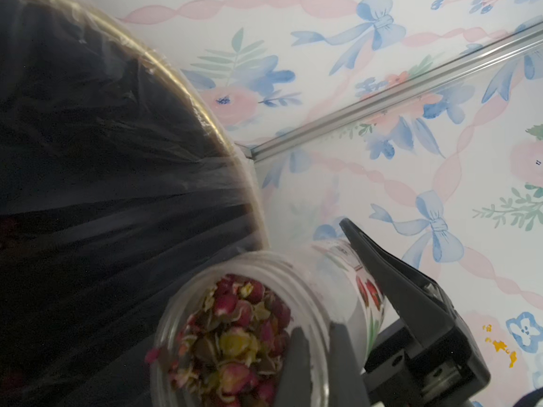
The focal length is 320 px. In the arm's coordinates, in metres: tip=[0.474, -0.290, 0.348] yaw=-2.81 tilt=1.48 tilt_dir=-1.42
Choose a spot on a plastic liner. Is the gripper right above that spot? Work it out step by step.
Plastic liner: pixel (33, 117)
Where the gripper would land: (230, 360)
Gap right in the picture ≈ -0.079 m
Gap up in the picture ≈ 0.106 m
Picture right, in the arm's axes = (cos(yaw), sin(yaw)) = (cos(-2.81), sin(-2.81)) = (-0.946, -0.326)
Picture up, in the arm's axes = (-sin(yaw), cos(yaw)) = (0.326, -0.946)
Move = gap right · picture right + gap up · picture up = -0.079 · (-0.946, -0.326) + 0.106 · (0.326, -0.946) = (0.109, -0.075) m
Target = tip + move = (0.474, -0.290) + (0.109, -0.075) = (0.583, -0.365) m
Distance to move = √(0.109² + (-0.075)²) = 0.132 m
Lined up (within 0.02 m)? 0.132 ≥ 0.02, so no
